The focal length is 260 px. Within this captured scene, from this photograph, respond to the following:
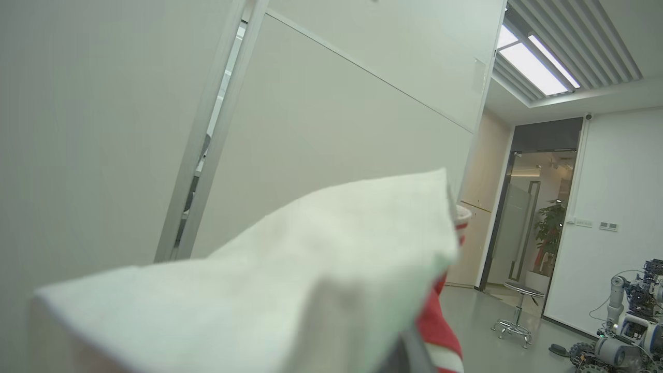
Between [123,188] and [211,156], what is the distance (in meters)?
0.22

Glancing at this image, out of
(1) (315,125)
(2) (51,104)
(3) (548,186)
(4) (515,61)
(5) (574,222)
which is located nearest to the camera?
(2) (51,104)

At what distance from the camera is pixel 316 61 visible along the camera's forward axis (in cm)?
80.6

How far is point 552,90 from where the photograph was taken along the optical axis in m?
3.02

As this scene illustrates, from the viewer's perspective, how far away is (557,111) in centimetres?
326.0

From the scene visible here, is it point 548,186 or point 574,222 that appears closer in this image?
point 574,222

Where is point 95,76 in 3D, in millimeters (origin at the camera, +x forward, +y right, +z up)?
(562, -544, 251)

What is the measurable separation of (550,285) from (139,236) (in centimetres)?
414.5

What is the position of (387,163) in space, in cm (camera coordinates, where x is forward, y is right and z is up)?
(95.8, 21.4, 8.2)

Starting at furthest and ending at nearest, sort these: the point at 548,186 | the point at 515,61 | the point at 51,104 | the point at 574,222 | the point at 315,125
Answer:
the point at 548,186
the point at 574,222
the point at 515,61
the point at 315,125
the point at 51,104

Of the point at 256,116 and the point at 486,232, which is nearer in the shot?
the point at 256,116

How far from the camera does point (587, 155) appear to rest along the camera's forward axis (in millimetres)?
3074

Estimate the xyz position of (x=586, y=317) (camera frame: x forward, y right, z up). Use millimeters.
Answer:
(2632, 2812, -1460)

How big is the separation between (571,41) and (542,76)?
0.61m

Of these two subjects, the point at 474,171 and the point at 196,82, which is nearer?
the point at 196,82

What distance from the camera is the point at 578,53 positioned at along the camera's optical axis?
2348mm

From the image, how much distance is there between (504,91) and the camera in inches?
124.54

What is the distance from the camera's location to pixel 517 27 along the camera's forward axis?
2.22m

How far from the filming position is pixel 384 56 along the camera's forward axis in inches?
36.38

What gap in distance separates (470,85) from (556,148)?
3359mm

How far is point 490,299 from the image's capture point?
3343mm

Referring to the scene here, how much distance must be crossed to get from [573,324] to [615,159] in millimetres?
1971

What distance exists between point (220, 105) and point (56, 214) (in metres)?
0.45
